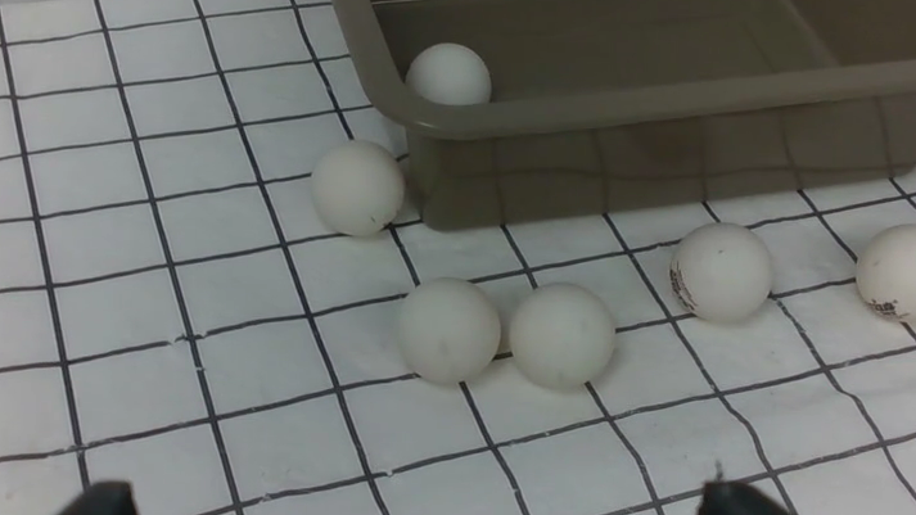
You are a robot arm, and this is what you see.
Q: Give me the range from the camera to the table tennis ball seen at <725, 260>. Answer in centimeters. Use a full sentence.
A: The distance from the camera to the table tennis ball seen at <725, 260> is 46.1 cm.
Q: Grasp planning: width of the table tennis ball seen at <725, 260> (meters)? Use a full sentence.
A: The real width of the table tennis ball seen at <725, 260> is roughly 0.040 m.
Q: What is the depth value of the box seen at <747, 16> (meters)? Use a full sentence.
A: The box seen at <747, 16> sits 0.638 m from the camera.
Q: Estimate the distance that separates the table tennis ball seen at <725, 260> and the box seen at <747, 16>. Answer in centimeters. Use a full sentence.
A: The distance from the table tennis ball seen at <725, 260> to the box seen at <747, 16> is 23.2 cm.
